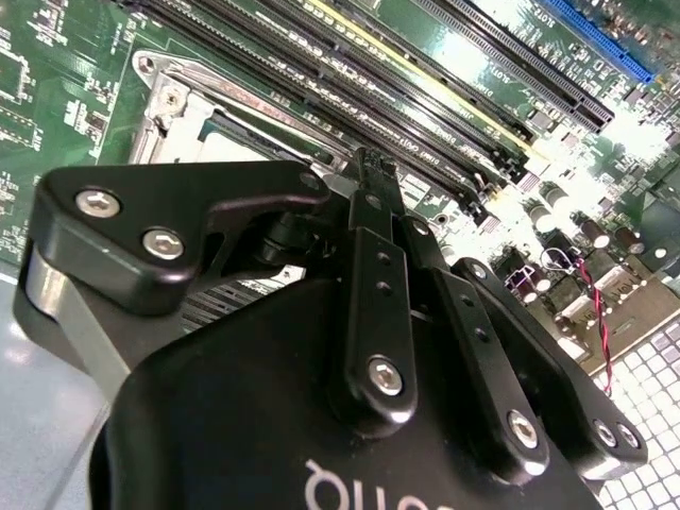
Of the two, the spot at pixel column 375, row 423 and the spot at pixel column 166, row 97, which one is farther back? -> Between the spot at pixel column 375, row 423 and the spot at pixel column 166, row 97, the one lying at greater depth is the spot at pixel column 166, row 97.
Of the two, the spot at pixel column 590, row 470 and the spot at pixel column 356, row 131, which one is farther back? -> Between the spot at pixel column 590, row 470 and the spot at pixel column 356, row 131, the one lying at greater depth is the spot at pixel column 356, row 131.
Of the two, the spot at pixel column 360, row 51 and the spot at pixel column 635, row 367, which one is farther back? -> Between the spot at pixel column 360, row 51 and the spot at pixel column 635, row 367, the one lying at greater depth is the spot at pixel column 635, row 367.
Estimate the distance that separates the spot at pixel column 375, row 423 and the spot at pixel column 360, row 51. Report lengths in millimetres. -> Straight-line distance, the spot at pixel column 375, row 423 to the spot at pixel column 360, row 51: 123 mm.
